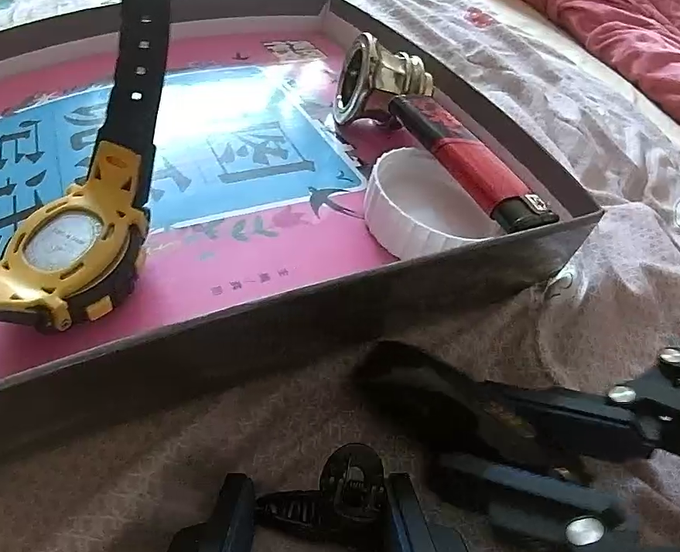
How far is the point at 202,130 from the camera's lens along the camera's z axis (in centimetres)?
18.7

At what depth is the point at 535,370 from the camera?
0.483 ft

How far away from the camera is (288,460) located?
114 millimetres

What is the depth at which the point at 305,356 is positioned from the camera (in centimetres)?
12.5

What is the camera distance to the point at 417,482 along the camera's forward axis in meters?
0.118

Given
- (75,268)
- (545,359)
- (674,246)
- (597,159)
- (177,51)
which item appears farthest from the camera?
(597,159)

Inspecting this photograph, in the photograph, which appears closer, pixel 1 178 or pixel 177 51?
pixel 1 178

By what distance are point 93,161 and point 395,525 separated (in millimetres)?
127

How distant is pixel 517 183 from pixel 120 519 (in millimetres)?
154

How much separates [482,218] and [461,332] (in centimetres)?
4.1

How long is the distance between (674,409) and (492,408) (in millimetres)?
56

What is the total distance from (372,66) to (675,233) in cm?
23.2

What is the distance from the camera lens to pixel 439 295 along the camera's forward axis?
0.135 metres

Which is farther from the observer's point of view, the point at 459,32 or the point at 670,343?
the point at 459,32

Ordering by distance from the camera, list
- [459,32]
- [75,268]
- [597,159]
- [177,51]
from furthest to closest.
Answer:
[459,32] → [597,159] → [177,51] → [75,268]

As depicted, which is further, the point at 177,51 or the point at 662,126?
the point at 662,126

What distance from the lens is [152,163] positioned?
125 mm

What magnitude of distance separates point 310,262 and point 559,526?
0.104 metres

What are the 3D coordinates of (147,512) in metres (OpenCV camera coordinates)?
(-0.044, 0.053, 0.093)

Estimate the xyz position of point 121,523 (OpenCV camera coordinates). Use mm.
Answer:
(-48, 53, 86)

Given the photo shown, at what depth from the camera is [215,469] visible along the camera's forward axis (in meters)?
0.107

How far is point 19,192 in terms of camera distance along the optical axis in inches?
5.76

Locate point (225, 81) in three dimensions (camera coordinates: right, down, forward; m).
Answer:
(-0.055, -0.099, 0.220)
